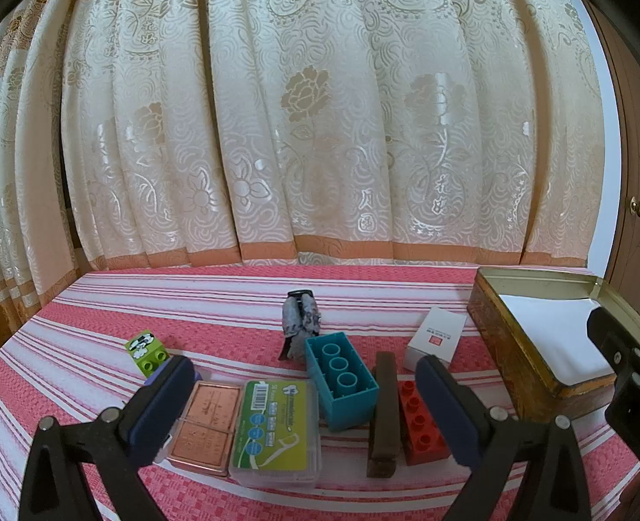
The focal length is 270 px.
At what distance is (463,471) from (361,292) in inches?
9.83

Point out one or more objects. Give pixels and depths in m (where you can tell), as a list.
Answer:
- teal brick (340, 385): 0.154 m
- little white box (436, 339): 0.212 m
- clear floss pick box (276, 424)
- dark brown bar (385, 411): 0.148 m
- copper-coloured case (205, 428): 0.140 m
- red brick (420, 419): 0.145 m

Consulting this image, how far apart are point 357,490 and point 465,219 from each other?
1.317 feet

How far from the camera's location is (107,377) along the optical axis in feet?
0.610

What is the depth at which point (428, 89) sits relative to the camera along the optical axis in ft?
0.996

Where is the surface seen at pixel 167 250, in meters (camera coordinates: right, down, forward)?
(-0.274, -0.022, 0.423)

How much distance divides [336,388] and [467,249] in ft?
1.199

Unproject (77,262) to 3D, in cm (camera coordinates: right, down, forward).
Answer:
(-55.4, -0.9, 42.1)

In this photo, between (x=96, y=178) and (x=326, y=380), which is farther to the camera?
(x=96, y=178)

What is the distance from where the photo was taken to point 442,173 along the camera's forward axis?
1.169 ft

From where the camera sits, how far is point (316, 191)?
1.300ft

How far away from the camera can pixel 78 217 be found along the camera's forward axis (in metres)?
0.391

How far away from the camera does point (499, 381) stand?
0.185 metres

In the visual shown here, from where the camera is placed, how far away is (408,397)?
165 millimetres

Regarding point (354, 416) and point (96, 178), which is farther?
point (96, 178)

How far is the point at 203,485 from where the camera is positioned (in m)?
0.111

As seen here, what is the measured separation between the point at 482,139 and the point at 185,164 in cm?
46.4
